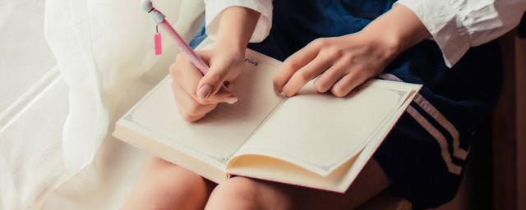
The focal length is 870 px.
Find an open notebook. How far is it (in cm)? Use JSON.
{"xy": [271, 128], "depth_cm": 84.0}
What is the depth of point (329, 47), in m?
0.899
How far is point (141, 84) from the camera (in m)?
1.054
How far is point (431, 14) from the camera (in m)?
0.907
